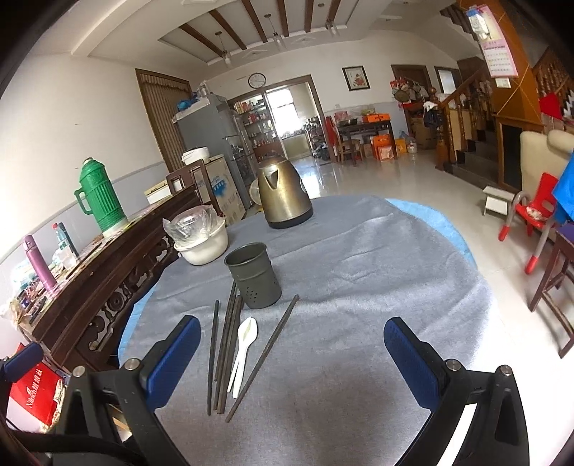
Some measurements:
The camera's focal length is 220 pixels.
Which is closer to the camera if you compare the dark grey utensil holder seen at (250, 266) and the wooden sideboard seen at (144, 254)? dark grey utensil holder
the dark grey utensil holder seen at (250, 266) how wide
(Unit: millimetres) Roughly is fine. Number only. 67
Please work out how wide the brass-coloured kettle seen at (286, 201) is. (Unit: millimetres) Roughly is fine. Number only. 135
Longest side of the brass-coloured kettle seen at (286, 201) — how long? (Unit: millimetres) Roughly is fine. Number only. 226
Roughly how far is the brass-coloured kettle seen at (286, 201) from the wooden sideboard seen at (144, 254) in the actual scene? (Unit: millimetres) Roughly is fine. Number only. 516
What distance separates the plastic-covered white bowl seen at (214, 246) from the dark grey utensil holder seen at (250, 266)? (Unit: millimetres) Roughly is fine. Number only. 309
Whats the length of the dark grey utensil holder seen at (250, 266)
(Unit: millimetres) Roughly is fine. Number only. 123
